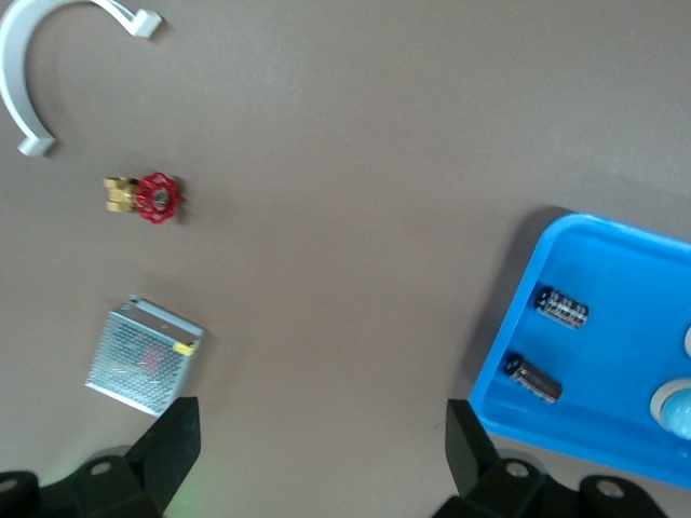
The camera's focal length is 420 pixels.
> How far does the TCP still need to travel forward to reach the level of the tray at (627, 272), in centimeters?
28.0 cm
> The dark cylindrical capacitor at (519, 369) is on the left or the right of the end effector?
right
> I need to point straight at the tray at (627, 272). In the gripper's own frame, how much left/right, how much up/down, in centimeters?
right by 30.5 cm; up by 2.8 cm
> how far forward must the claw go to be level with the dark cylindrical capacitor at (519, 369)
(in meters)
0.281 m
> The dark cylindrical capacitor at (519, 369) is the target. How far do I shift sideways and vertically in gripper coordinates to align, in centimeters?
right by 19.5 cm; down by 7.7 cm
